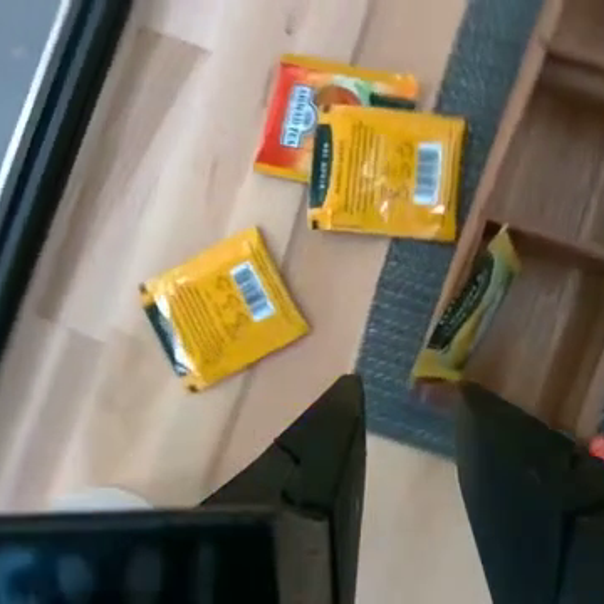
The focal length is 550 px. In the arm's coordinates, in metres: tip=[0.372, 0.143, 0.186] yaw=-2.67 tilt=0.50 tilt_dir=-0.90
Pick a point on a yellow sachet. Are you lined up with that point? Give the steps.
Yellow sachet: pixel (220, 309)
Spot straight below the gripper: (422, 390)
Error right in the picture ≈ -0.105 m
Error up in the picture ≈ 0.042 m
Picture right, in the arm's axes = (cos(yaw), sin(yaw)) = (cos(-2.67), sin(-2.67)) = (-0.891, -0.454)
Picture up, in the arm's axes = (-sin(yaw), cos(yaw)) = (0.454, -0.891)
Move = error right · picture right + error up · picture up = -0.105 · (-0.891, -0.454) + 0.042 · (0.454, -0.891) = (0.113, 0.010) m
New position = tip + move = (0.372, 0.143) + (0.113, 0.010) = (0.485, 0.153) m
Distance to move = √(0.113² + 0.010²) = 0.113 m
Lined up (within 0.02 m)? 0.113 ≥ 0.02, so no
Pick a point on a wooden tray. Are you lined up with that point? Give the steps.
Wooden tray: pixel (593, 150)
Spot straight below the gripper: (422, 390)
Error right in the picture ≈ 0.085 m
Error up in the picture ≈ 0.116 m
Picture right, in the arm's axes = (cos(yaw), sin(yaw)) = (cos(-2.67), sin(-2.67)) = (-0.891, -0.454)
Picture up, in the arm's axes = (-sin(yaw), cos(yaw)) = (0.454, -0.891)
Move = error right · picture right + error up · picture up = 0.085 · (-0.891, -0.454) + 0.116 · (0.454, -0.891) = (-0.023, -0.142) m
New position = tip + move = (0.372, 0.143) + (-0.023, -0.142) = (0.349, 0.001) m
Distance to move = √((-0.023)² + (-0.142)²) = 0.144 m
Lined up (within 0.02 m)? 0.144 ≥ 0.02, so no
